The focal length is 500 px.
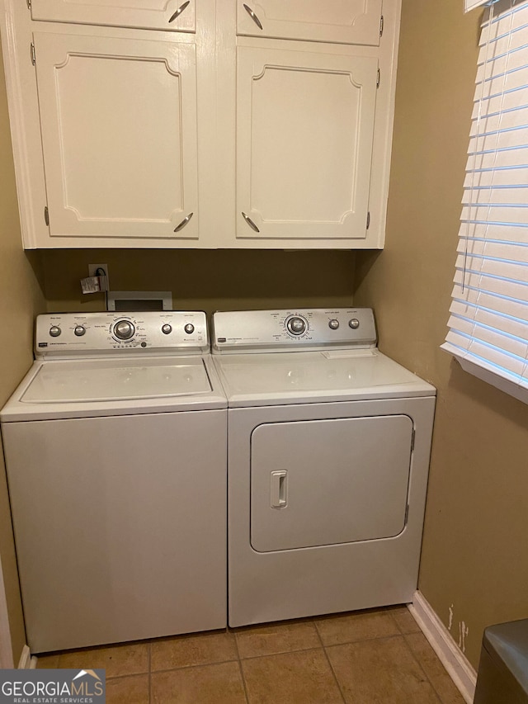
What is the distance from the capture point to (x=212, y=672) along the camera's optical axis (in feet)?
5.37

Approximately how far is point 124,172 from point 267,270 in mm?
767

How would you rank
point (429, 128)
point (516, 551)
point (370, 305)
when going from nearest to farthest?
point (516, 551) → point (429, 128) → point (370, 305)

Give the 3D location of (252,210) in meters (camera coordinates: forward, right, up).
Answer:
(1.86, -0.04, 0.52)

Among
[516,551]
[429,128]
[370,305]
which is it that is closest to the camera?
[516,551]

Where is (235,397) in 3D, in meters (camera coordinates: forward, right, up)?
(1.58, -0.09, -0.14)

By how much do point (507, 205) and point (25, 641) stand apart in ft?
6.34

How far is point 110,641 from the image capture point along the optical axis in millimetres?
1696

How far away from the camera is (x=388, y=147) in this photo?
1.90m

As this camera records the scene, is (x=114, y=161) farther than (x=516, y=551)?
Yes

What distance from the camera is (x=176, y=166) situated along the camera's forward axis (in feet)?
5.81

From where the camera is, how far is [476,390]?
4.90 ft

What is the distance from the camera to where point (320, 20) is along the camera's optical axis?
1730mm

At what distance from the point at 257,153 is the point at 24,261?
0.91m

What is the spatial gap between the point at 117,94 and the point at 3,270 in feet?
2.27

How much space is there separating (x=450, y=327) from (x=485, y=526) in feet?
1.95

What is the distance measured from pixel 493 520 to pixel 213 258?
146 centimetres

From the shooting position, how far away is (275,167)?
1838mm

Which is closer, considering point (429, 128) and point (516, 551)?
point (516, 551)

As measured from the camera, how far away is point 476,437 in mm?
1507

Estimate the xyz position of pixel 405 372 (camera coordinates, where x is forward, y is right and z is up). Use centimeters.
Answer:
(184, 52, -8)

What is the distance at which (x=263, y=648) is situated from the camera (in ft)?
5.68
